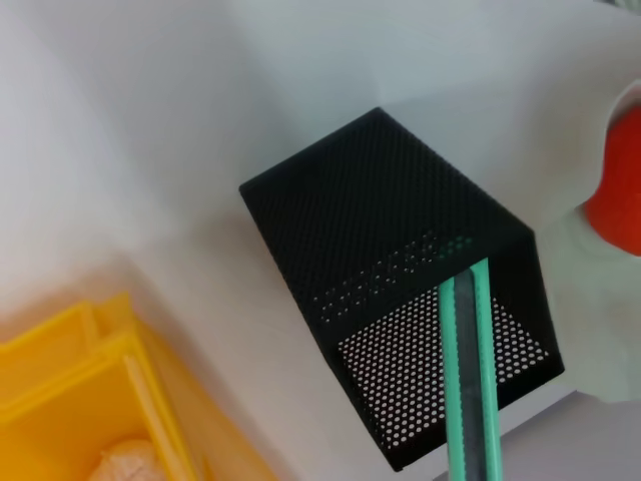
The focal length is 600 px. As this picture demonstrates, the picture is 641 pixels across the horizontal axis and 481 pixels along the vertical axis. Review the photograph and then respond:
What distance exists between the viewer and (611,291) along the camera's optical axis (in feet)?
1.203

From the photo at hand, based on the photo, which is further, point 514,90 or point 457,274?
point 514,90

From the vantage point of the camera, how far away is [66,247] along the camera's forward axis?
0.806 feet

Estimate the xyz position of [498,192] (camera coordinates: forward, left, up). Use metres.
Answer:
(0.310, -0.087, 0.025)

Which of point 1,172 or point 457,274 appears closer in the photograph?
point 457,274

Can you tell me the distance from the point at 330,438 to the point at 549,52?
241 mm

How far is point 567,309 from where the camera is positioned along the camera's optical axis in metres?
0.352

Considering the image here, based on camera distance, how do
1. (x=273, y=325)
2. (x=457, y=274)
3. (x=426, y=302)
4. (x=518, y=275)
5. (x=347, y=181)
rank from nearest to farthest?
(x=457, y=274)
(x=518, y=275)
(x=347, y=181)
(x=426, y=302)
(x=273, y=325)

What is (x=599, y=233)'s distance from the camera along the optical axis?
325 millimetres

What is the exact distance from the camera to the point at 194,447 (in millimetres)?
210

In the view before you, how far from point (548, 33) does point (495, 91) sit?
3.3 centimetres

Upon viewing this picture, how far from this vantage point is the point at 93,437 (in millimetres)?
297

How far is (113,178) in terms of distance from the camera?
0.238m

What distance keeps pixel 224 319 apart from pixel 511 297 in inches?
5.34

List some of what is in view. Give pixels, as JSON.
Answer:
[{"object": "art knife", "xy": [468, 377]}]

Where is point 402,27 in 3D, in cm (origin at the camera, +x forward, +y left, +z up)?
(24.8, -3.0, 8.7)

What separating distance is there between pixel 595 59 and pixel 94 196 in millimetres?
233

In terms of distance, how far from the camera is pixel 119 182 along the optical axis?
23.9 cm
